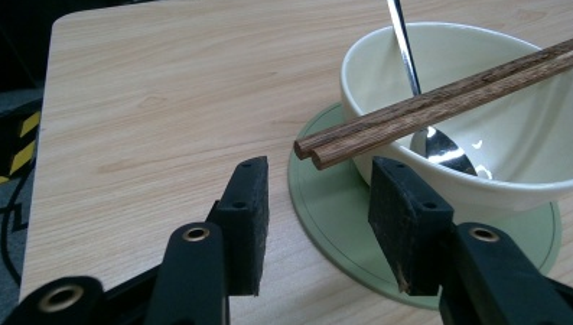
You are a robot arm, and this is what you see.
whats closer to the camera the surface at 461,291 or the surface at 280,259 Answer: The surface at 461,291 sits closer.
Kindly provide the distance between the surface at 461,291 and the surface at 479,250. Round it. Answer: Straight line: 1 centimeter.
I need the actual distance from the surface at 273,230 to the surface at 563,136, not the on-screen one. Round it. Answer: They're about 15 centimeters apart.
If I drew a straight line from the surface at 110,239 to the surface at 59,88, how long would it be? Round it. Answer: Close to 15 centimeters.
How far is the surface at 273,230 beyond the surface at 479,250 as seen from the camera? Round it. Answer: Something like 11 centimeters.
Which would the camera see as farther away: the surface at 59,88 or the surface at 110,239? Answer: I'd go with the surface at 59,88.
What's the z-distance of the surface at 563,136 from the camera? Round it. Answer: Approximately 15 centimeters.
